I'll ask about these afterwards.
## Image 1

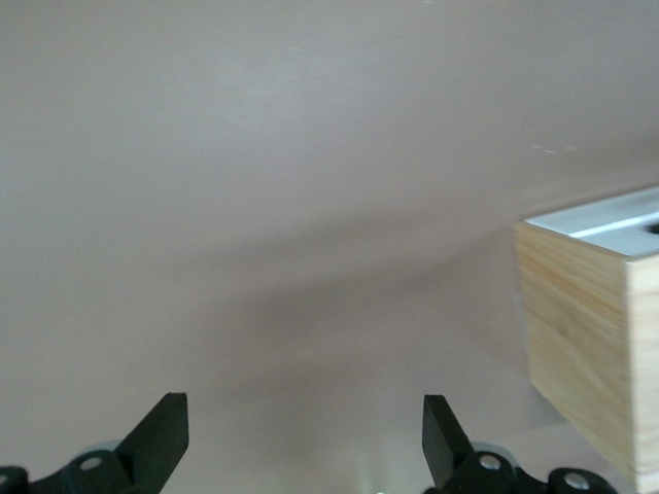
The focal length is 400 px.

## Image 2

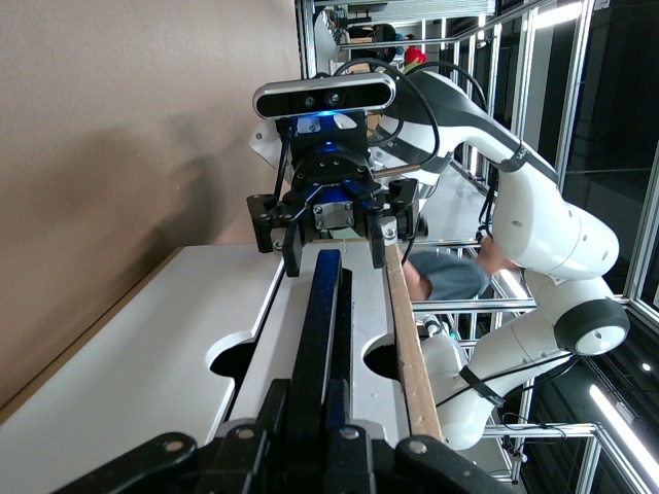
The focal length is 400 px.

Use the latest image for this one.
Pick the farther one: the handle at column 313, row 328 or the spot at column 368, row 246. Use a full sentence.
Of the handle at column 313, row 328 and the spot at column 368, row 246, the one farther from the camera is the spot at column 368, row 246.
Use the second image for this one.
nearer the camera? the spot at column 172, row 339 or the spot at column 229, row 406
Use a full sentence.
Comparing the spot at column 172, row 339 with the spot at column 229, row 406, the nearer to the camera is the spot at column 229, row 406.
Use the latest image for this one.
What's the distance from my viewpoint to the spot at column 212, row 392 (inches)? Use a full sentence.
The spot at column 212, row 392 sits 7.7 in from the camera.
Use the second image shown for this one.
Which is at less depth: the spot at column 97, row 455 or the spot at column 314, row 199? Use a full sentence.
Comparing how far the spot at column 97, row 455 and the spot at column 314, row 199 are from the camera, the nearer is the spot at column 97, row 455.
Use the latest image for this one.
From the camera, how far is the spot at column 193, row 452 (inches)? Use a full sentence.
In camera coordinates, the spot at column 193, row 452 has a depth of 4.3 in.
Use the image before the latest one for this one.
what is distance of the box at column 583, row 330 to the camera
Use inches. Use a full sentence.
The box at column 583, row 330 appears at a camera distance of 17.2 in.
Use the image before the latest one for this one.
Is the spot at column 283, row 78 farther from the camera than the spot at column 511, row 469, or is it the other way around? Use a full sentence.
Of the spot at column 283, row 78 and the spot at column 511, row 469, the more distant from the viewpoint is the spot at column 283, row 78.
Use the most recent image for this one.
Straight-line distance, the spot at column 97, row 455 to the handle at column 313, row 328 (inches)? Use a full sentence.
A straight line from the spot at column 97, row 455 to the handle at column 313, row 328 would be 4.2 in long.
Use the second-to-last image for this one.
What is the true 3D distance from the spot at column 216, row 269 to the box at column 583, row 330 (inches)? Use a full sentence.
The Euclidean distance from the spot at column 216, row 269 to the box at column 583, row 330 measures 17.4 in.
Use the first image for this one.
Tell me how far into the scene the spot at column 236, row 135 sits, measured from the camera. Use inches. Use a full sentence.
The spot at column 236, row 135 is at a depth of 19.1 in.
